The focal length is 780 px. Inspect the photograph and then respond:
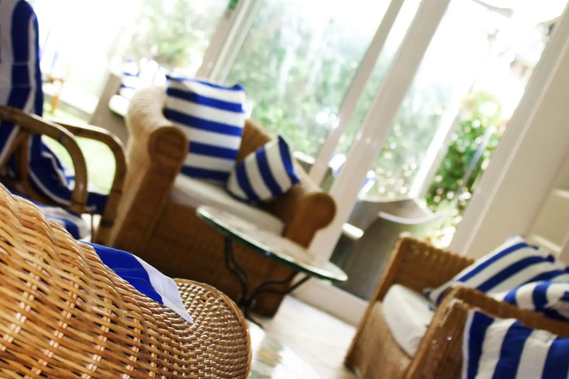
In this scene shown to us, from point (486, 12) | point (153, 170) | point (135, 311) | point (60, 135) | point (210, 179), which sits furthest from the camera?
point (486, 12)

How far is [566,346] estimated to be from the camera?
1.99m

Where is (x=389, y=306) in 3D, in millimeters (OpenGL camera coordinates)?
(432, -486, -3224)

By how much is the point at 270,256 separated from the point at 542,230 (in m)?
2.41

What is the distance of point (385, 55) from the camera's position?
190 inches

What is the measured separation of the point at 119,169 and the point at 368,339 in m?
1.47

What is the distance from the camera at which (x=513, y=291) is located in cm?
267

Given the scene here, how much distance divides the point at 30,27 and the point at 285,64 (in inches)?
102

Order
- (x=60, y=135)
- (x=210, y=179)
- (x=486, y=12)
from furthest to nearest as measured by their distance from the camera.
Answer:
(x=486, y=12) > (x=210, y=179) > (x=60, y=135)

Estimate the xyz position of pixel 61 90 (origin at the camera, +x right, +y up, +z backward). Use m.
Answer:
(-1.75, 0.78, -6.08)

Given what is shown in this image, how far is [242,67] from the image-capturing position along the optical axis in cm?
498

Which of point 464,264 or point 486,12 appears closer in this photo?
point 464,264

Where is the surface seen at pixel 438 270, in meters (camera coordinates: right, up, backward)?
(0.70, -0.37, -3.57)

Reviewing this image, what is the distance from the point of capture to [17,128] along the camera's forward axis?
241cm

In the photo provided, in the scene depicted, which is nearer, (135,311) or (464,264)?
(135,311)

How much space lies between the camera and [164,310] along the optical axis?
3.10 ft

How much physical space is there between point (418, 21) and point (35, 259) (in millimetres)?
4332

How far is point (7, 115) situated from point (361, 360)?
73.6 inches

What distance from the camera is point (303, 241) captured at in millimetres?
3728

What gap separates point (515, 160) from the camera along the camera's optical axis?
4.55 metres

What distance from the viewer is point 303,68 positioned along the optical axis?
4998mm

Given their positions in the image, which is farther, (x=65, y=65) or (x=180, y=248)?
(x=65, y=65)

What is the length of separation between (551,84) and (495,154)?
530 mm
